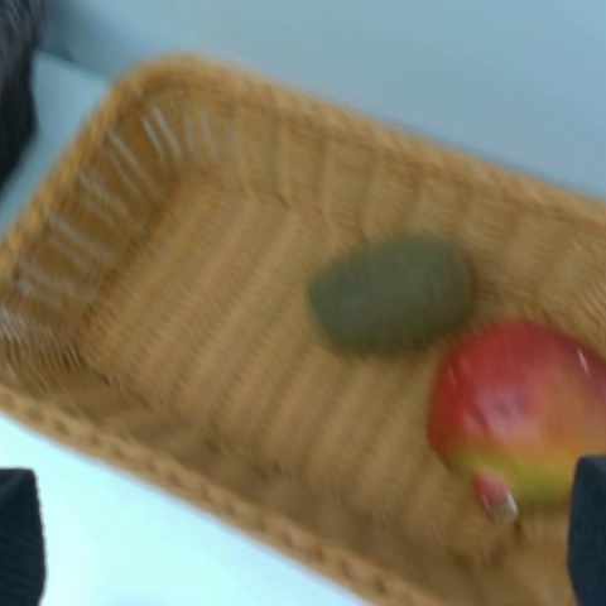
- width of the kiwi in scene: 4.8 cm.
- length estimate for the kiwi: 7.2 cm.
